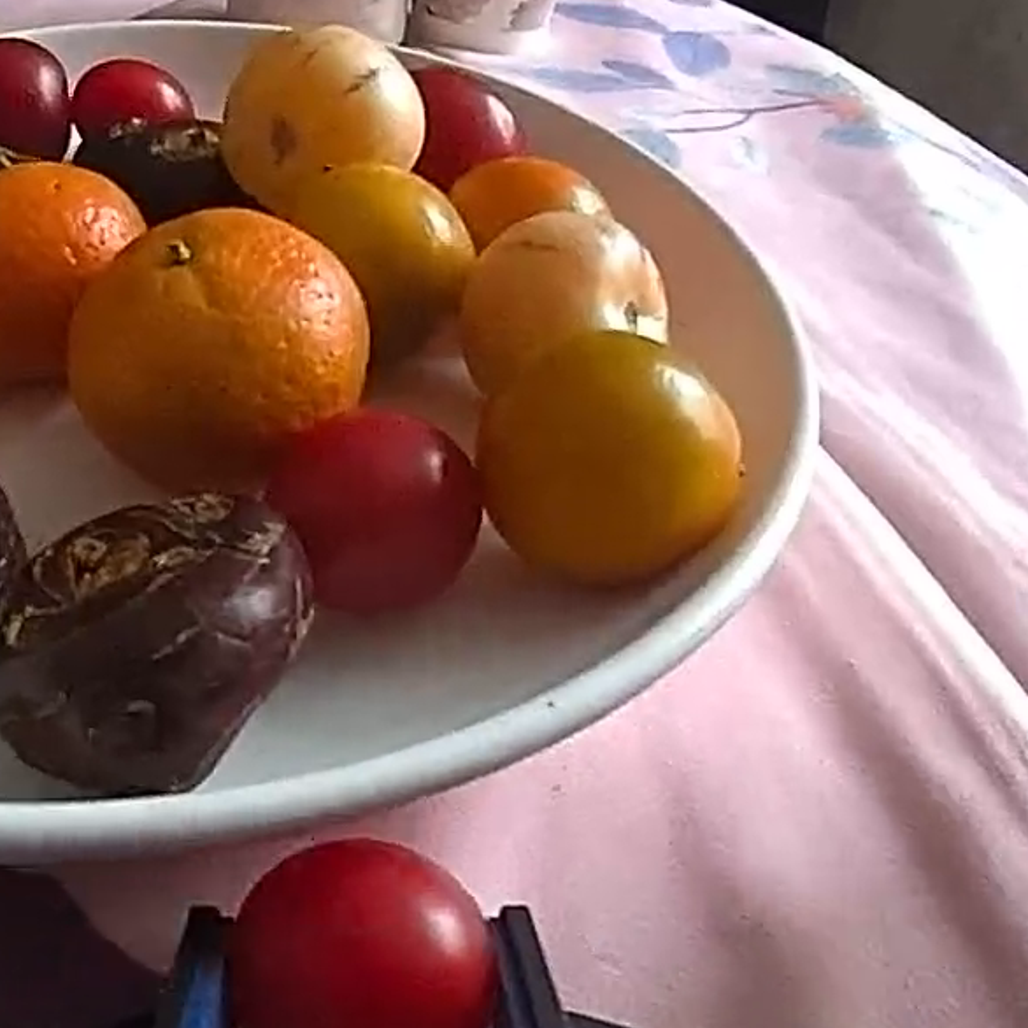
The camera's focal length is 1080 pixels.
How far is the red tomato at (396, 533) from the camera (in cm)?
15.3
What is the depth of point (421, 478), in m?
0.15
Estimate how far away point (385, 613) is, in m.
0.16
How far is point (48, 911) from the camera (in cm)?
13.5
